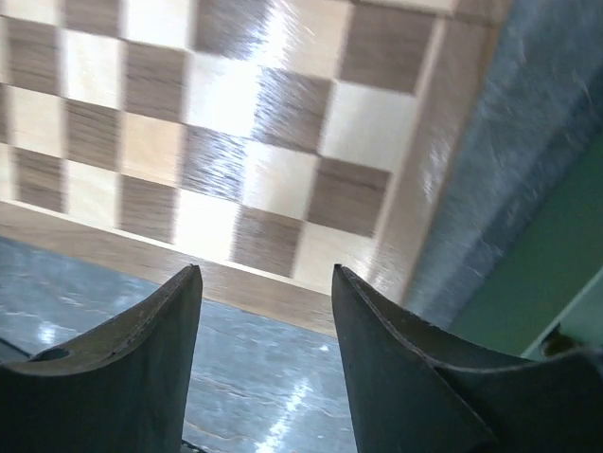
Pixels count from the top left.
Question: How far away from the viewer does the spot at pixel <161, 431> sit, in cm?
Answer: Approximately 9.4 cm.

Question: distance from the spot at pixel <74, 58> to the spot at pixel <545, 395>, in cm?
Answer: Approximately 20.3 cm.

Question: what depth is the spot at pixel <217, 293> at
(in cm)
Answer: Approximately 20.3 cm.

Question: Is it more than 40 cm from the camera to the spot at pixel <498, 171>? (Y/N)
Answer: N.

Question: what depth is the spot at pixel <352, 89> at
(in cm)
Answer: Approximately 15.9 cm.

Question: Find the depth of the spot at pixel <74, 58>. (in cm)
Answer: Approximately 17.3 cm.

